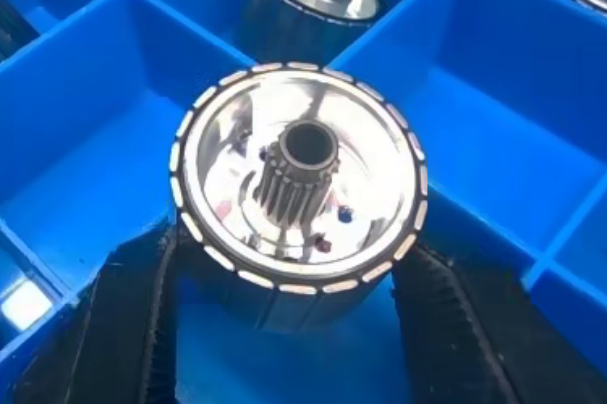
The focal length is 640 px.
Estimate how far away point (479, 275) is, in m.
0.077
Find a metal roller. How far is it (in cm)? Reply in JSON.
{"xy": [301, 175], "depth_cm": 8.8}
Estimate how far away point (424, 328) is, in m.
0.083
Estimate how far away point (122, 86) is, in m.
0.154
